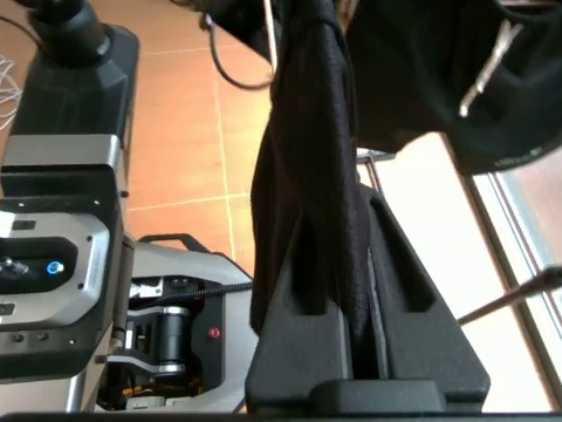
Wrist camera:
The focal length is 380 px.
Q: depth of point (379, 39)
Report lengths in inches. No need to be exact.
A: 24 in.
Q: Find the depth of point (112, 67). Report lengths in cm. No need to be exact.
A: 59 cm.
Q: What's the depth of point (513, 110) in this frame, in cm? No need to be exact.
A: 60 cm.
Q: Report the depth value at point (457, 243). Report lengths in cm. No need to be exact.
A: 130 cm.
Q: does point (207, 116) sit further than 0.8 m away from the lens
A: Yes.
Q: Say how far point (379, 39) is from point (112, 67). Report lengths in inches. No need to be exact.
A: 17 in.
